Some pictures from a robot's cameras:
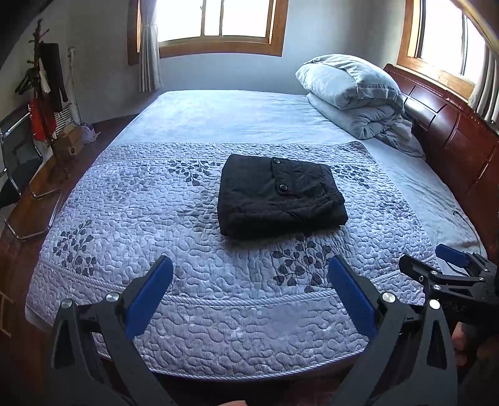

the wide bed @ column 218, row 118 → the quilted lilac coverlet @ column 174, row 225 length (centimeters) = 73.7
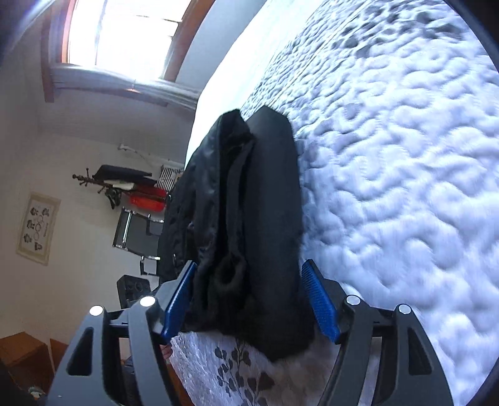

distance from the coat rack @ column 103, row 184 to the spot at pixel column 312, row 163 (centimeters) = 253.1
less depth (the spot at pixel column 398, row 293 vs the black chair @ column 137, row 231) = spot at pixel column 398, row 293
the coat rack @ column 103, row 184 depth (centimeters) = 183.8
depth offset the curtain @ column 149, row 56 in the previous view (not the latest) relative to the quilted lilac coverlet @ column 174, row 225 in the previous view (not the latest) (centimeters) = 72.4
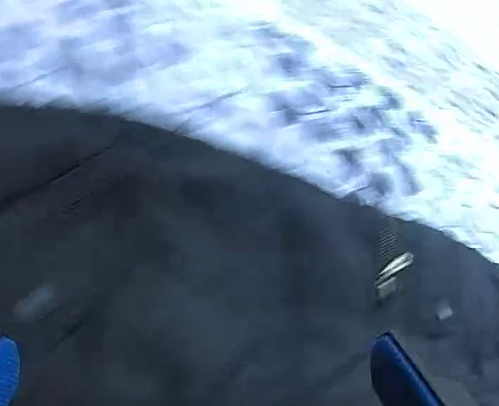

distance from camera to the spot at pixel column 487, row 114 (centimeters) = 51.4
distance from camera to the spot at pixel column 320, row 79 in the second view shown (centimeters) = 16.9
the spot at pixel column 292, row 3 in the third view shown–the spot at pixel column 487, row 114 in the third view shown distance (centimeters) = 31.9
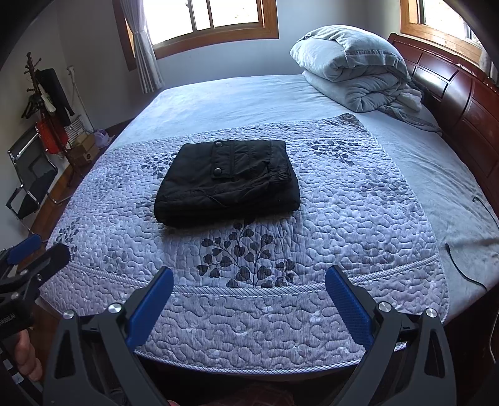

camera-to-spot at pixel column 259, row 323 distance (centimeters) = 29.4
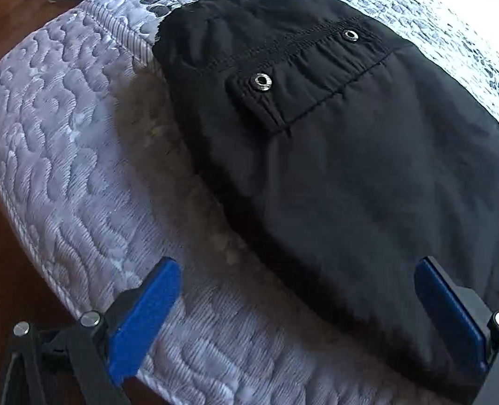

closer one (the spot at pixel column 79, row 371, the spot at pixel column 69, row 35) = spot at pixel column 79, row 371
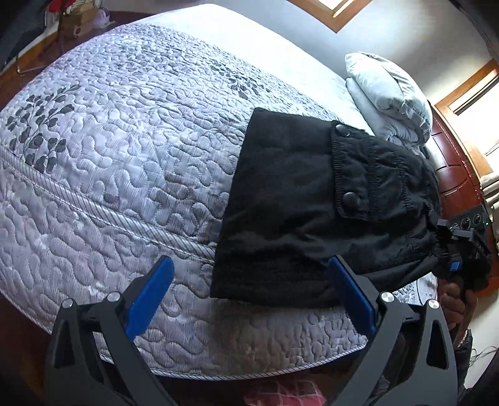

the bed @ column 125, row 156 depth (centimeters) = 19.8
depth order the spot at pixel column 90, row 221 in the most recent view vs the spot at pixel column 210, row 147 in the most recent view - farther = spot at pixel column 210, row 147 in the most recent view
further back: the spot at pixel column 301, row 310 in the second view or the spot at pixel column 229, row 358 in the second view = spot at pixel column 229, row 358 in the second view
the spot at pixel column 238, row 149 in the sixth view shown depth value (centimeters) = 29.9
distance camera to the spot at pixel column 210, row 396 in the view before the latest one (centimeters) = 13.7
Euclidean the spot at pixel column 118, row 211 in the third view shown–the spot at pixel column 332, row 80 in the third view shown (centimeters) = 22.9
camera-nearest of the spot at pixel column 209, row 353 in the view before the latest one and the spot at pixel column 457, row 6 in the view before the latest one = spot at pixel column 209, row 353 in the view before the latest one
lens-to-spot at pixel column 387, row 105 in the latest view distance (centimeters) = 79.5
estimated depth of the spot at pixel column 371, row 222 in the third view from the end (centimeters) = 37.9
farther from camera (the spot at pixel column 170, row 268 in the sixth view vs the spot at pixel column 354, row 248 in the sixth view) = spot at pixel column 354, row 248 in the sixth view
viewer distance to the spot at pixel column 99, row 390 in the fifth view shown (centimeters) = 4.7
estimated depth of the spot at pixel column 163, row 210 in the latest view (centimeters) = 20.5
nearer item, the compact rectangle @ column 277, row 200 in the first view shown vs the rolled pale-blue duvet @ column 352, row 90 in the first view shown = compact rectangle
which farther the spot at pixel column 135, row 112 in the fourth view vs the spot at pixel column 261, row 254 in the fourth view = spot at pixel column 135, row 112 in the fourth view
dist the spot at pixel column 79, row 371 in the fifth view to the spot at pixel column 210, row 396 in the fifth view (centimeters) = 11.2
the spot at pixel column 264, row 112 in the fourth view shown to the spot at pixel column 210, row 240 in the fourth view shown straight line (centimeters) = 68.4
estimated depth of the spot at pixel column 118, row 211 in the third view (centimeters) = 21.8
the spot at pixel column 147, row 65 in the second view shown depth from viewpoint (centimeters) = 141.7
